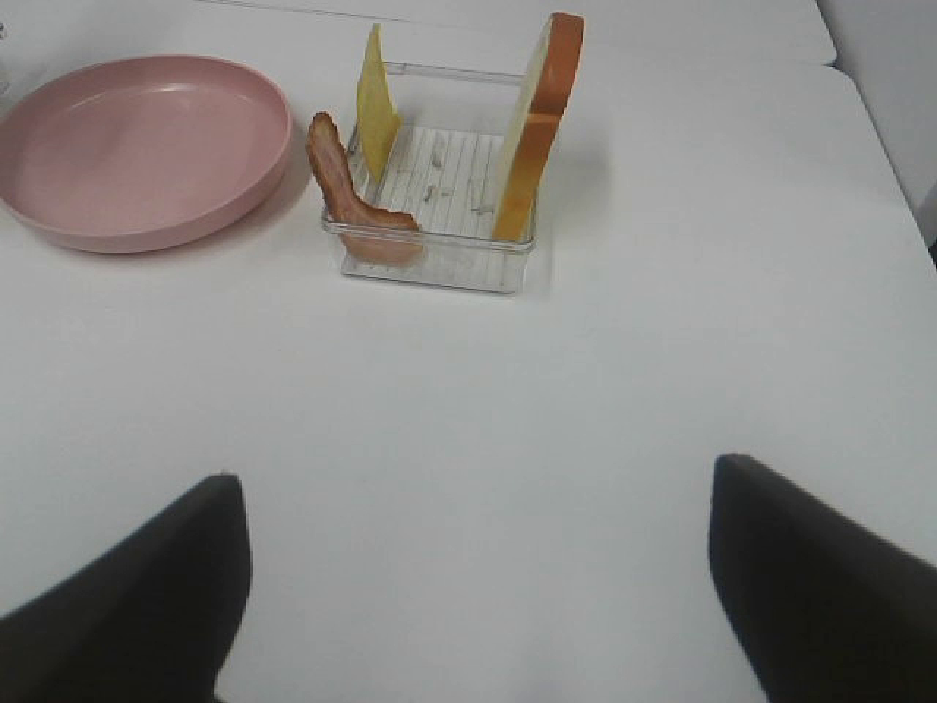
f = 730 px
**If I wanted my jaws lined up with the bread slice at (554, 62), how far would I slide sideways? (in metres)**
right 0.056

**Vertical offset of the bread slice at (554, 62) w.r.t. gripper axis, end-effector frame. (in metres)**
up 0.063

**How far in the gripper's pointing direction does the bread slice at (554, 62) lie beyond the fingertips? (in metres)**
0.340

